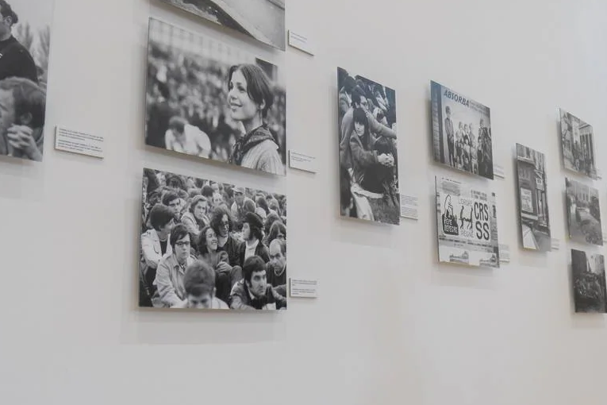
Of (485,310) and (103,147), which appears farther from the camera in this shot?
(485,310)

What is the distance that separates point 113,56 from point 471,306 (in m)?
1.90

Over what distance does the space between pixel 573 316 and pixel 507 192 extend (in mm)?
970

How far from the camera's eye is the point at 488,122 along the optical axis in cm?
345

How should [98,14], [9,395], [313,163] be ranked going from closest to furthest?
[9,395] < [98,14] < [313,163]

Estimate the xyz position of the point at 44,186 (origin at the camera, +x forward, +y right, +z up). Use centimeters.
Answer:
(179, -60, 4)

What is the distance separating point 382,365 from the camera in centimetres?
263

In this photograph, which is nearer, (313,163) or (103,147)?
(103,147)

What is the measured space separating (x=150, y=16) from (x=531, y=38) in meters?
2.61

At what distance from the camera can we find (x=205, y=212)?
6.87 feet

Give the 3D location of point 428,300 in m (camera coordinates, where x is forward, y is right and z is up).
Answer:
(2.92, 0.50, -0.39)

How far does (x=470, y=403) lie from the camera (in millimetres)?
3065

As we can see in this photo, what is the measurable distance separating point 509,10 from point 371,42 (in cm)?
137

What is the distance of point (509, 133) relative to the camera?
3.67 metres

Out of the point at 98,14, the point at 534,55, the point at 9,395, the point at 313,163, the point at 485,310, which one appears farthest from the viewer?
the point at 534,55

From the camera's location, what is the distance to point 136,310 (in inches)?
76.2

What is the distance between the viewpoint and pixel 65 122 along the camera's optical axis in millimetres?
1865

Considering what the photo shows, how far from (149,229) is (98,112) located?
0.32 metres

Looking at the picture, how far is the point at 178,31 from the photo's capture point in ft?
6.96

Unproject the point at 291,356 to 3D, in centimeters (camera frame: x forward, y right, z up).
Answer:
(229, -3, -47)

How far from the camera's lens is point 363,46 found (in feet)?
9.24

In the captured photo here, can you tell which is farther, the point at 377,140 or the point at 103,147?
the point at 377,140

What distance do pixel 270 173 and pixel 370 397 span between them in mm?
867
